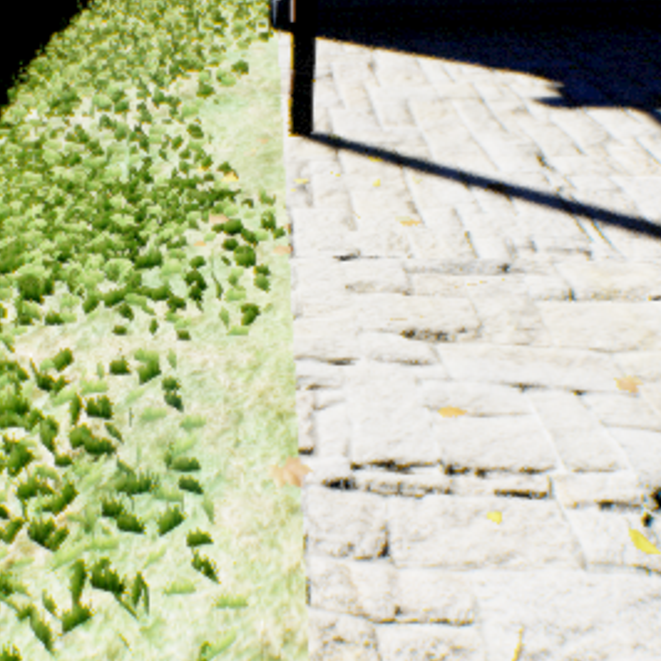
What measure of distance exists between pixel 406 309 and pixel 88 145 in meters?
2.67

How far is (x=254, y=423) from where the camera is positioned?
304cm

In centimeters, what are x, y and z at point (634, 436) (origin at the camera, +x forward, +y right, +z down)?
(309, 99, 34)

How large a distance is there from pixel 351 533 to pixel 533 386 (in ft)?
3.49

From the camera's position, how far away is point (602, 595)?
251 centimetres

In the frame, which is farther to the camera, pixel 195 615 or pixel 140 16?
pixel 140 16

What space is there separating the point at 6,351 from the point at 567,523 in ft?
7.22

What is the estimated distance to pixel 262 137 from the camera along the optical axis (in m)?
5.53

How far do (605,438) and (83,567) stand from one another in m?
1.82

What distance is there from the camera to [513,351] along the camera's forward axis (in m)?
3.46

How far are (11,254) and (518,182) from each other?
2.93 meters

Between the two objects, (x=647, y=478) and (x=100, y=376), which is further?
(x=100, y=376)

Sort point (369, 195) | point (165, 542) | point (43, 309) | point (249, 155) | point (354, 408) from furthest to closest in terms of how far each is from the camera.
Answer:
point (249, 155) > point (369, 195) > point (43, 309) > point (354, 408) > point (165, 542)

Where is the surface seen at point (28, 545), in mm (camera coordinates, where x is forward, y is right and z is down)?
(2447, -963, 678)

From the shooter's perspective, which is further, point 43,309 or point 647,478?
point 43,309

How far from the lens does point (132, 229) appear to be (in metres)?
4.17

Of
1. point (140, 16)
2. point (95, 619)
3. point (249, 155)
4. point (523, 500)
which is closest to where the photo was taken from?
point (95, 619)

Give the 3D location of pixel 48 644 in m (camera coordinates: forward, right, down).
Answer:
(2.16, -0.78, 0.86)

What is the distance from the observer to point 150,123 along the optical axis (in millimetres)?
5401

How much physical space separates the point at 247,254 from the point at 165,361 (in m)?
0.89

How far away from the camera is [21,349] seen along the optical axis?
328cm

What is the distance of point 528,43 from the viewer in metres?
7.67

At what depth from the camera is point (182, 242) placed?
416 cm
